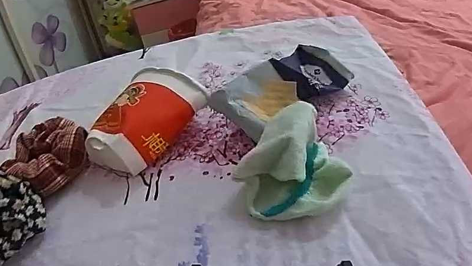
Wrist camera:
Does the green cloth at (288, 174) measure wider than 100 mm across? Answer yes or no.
no
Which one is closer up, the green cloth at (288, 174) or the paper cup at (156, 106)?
the green cloth
